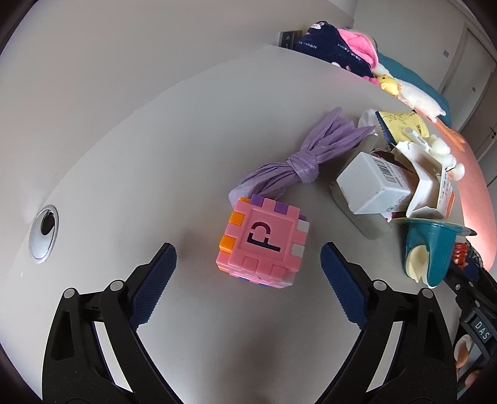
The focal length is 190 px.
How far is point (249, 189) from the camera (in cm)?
12.2
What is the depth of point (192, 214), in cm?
12.9
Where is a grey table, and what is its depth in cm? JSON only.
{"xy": [125, 156], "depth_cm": 15.3}
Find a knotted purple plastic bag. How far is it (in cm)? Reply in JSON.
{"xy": [298, 165], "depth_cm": 12.9}
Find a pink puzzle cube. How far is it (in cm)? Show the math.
Pixel: (258, 248)
Edges: (226, 229), (302, 254)
Size in the image = sqrt((302 - 226)^2 + (254 - 229)^2) = 80 px
Physical size: about 3.7 cm
Depth = focal length * physical size / size in the image = 190 * 3.7 / 80 = 8.8 cm
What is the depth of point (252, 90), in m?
0.221
